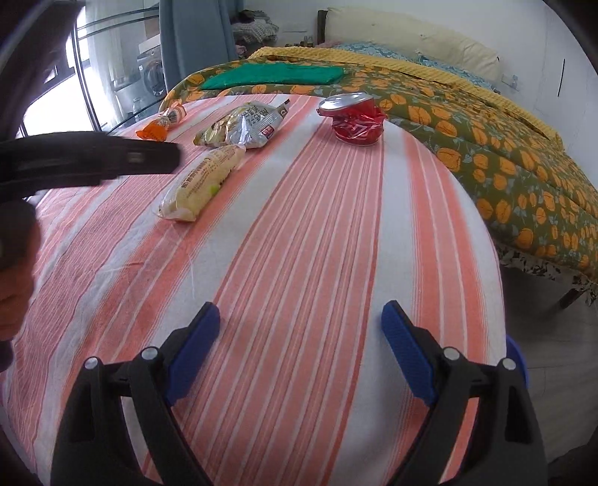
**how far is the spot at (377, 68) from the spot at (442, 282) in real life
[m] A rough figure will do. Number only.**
0.93

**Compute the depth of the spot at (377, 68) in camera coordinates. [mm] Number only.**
660

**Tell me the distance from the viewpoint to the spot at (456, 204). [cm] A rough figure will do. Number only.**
17

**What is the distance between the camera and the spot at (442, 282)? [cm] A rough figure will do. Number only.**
13

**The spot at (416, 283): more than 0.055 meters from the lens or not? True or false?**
true

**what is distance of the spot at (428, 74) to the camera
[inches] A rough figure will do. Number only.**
28

